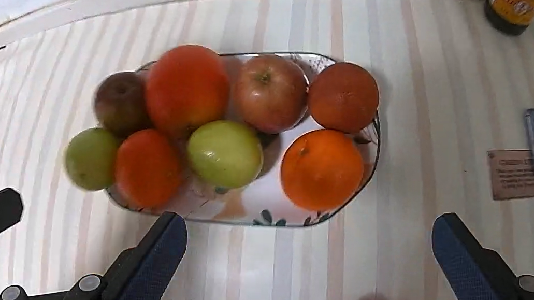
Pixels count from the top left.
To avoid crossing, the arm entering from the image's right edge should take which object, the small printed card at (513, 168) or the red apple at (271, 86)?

The small printed card.

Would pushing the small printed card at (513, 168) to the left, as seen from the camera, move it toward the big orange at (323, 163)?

Yes.

